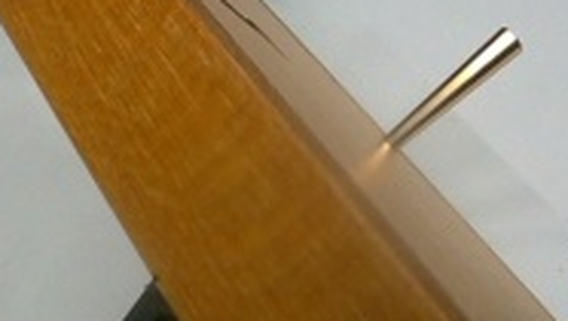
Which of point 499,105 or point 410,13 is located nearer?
point 499,105

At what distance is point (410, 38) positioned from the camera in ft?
0.805

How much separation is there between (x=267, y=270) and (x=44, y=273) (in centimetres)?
11.6

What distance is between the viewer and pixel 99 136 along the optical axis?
76 millimetres

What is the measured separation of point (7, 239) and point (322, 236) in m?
0.130

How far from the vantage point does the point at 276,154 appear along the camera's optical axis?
66mm

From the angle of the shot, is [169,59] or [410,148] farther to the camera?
[410,148]

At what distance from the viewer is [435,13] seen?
258 mm

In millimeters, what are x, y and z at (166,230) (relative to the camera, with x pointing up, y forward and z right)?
(-7, 70, -12)

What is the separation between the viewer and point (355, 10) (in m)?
0.254

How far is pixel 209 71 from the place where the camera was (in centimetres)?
7.1

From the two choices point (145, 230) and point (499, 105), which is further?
point (499, 105)

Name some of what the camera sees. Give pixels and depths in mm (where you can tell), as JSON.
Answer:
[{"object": "block", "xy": [239, 175], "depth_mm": 67}, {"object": "pin", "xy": [453, 87]}]

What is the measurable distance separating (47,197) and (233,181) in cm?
12.7

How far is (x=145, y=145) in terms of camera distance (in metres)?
0.073

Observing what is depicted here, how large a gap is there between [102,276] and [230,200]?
0.108 meters

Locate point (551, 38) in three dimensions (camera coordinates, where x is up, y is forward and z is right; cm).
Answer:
(4.8, 25.6, 10.5)

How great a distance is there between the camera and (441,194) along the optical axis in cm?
19.0
